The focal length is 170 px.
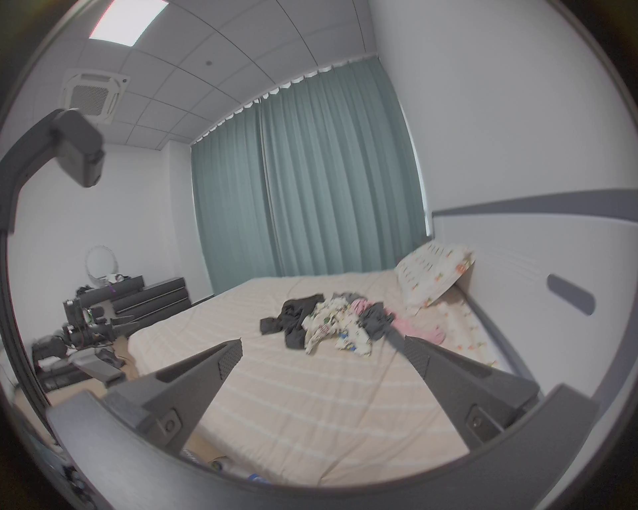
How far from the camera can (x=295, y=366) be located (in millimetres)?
527

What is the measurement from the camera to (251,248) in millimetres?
2279

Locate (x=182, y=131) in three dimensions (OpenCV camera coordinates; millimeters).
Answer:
(-2260, -2057, 1976)

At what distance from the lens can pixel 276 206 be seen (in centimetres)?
202.6

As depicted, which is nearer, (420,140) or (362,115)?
(420,140)

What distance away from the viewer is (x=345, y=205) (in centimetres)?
175.2

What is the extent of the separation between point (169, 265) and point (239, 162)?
2.119 meters

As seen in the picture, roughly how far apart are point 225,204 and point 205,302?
1.561m

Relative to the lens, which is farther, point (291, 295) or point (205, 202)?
point (205, 202)

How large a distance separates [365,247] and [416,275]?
0.914 meters

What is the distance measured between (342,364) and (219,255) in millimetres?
2673

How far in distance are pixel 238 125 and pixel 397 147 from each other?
223.7 cm

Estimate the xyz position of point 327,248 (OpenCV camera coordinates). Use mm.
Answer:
(105, -72, 1908)

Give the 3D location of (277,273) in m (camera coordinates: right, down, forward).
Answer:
(-0.523, 0.239, 2.186)

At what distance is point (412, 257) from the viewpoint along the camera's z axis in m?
1.150

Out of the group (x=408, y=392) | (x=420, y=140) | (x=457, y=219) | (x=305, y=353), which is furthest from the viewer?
(x=420, y=140)

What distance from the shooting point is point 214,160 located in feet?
7.453

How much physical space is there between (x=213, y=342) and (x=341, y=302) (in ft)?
2.182

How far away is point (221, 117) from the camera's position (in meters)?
2.045

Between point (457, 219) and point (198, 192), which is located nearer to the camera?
point (457, 219)

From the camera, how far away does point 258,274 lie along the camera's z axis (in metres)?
2.319

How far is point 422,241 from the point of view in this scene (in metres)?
1.453

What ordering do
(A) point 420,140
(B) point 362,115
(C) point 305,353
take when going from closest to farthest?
(C) point 305,353 → (A) point 420,140 → (B) point 362,115
